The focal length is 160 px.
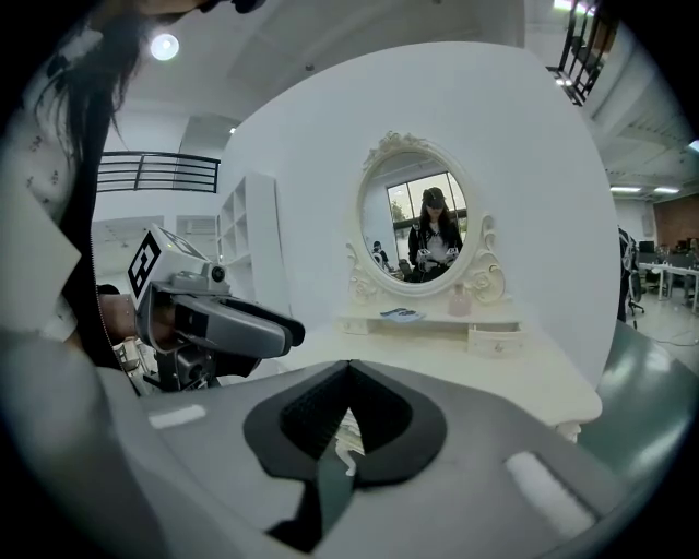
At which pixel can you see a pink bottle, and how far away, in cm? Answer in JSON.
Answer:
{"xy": [459, 299], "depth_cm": 47.7}

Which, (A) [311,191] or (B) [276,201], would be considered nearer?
(A) [311,191]

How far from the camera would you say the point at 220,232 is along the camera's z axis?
1499 mm

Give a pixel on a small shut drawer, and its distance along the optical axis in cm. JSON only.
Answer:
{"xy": [495, 340], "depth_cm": 33.7}

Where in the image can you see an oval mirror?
(425, 223)

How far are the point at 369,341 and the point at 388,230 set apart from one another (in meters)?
0.473

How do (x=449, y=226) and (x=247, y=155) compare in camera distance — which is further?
(x=247, y=155)

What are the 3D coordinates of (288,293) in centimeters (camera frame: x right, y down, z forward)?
(-47.8, 11.4, 122.9)

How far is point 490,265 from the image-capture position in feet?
1.543

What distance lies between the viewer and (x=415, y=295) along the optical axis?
0.634 m

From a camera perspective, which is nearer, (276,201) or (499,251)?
(499,251)

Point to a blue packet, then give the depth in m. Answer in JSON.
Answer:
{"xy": [402, 313], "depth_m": 0.589}

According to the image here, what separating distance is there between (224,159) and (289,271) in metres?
3.163

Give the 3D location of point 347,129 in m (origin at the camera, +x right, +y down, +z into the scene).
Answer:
(-0.015, -0.820, 0.726)

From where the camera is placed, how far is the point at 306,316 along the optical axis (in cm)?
112.3

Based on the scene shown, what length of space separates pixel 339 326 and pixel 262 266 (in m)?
0.762

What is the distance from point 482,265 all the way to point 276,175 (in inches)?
59.73

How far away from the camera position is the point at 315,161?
0.899 meters

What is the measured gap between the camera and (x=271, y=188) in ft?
3.868

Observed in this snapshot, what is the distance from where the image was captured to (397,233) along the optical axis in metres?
0.688

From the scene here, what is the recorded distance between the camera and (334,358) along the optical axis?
0.525m
